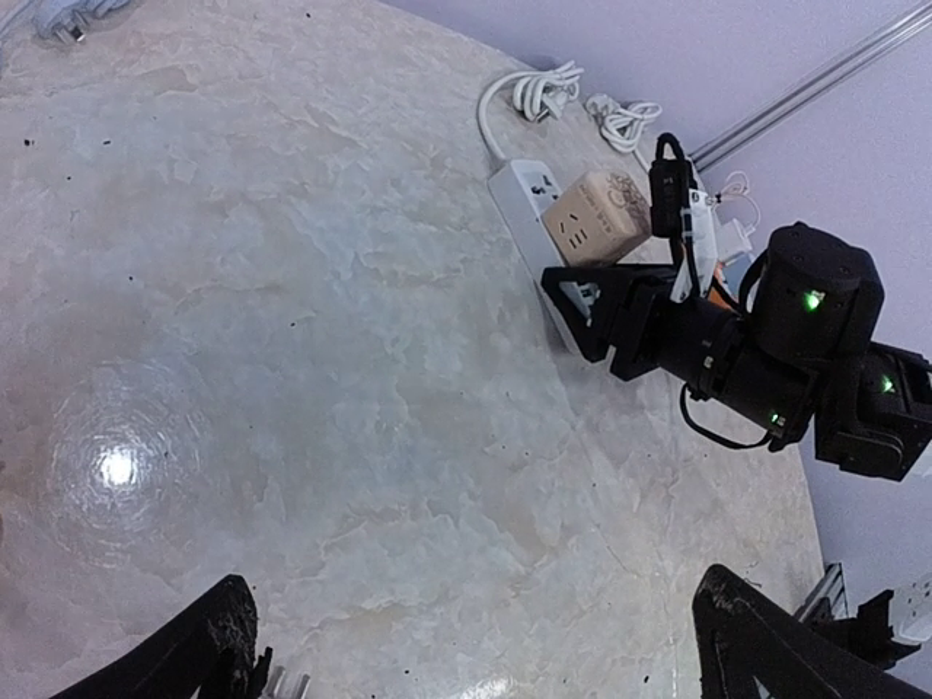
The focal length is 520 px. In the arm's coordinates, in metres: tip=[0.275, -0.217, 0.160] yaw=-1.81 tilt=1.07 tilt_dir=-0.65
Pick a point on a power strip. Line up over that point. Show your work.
Power strip: pixel (526, 190)
Where the gripper would land: (274, 591)
Error right in the picture: about 0.146 m
Error up in the picture: about 0.292 m
Picture right, in the arm's axes = (cos(yaw), sin(yaw)) = (cos(-1.81), sin(-1.81)) = (-0.237, -0.972)
Picture up, in the arm's axes = (-sin(yaw), cos(yaw)) = (0.972, -0.237)
Move = error right * picture right + error up * picture up = 0.146 * (-0.237, -0.972) + 0.292 * (0.972, -0.237) = (0.249, -0.211) m
New position = tip + move = (0.275, -0.217) + (0.249, -0.211) = (0.524, -0.428) m
Distance to move = sqrt(0.249^2 + (-0.211)^2) = 0.326 m
Lined up before moving (within 0.02 m)? 0.326 >= 0.02, so no
